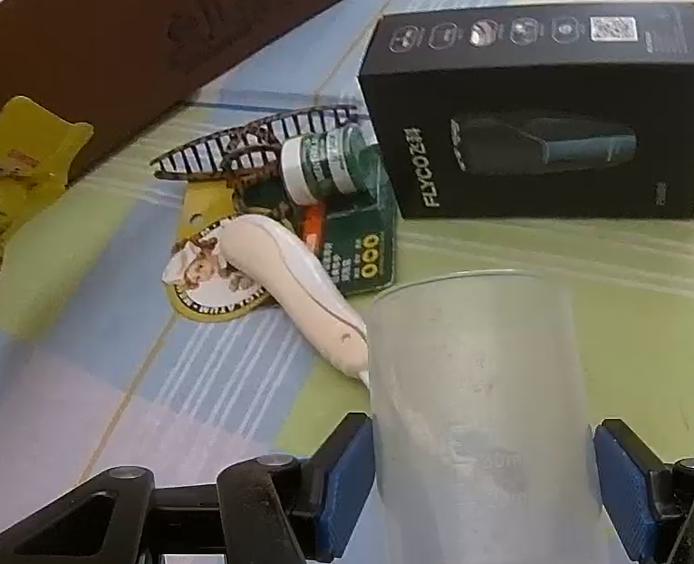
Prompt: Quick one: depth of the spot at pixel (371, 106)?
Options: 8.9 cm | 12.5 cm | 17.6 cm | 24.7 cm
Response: 24.7 cm

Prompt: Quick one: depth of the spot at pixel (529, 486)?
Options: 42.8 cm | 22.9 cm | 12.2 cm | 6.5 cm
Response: 12.2 cm

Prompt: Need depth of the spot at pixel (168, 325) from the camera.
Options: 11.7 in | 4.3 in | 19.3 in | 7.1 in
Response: 11.7 in

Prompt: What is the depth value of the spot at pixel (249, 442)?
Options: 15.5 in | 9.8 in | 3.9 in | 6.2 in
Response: 9.8 in

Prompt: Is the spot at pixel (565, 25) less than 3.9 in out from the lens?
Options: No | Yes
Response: No

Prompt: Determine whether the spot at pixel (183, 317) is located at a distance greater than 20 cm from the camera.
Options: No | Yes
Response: Yes

